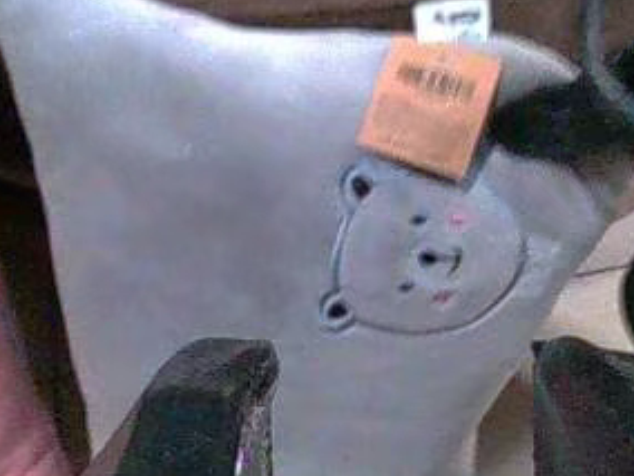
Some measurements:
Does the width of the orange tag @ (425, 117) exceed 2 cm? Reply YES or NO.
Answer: YES.
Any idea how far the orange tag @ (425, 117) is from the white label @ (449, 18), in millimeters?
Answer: roughly 42 mm
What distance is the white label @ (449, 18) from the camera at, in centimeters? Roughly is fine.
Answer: 35 cm or so.
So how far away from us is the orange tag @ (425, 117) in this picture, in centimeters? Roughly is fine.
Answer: Estimated at 34 cm.
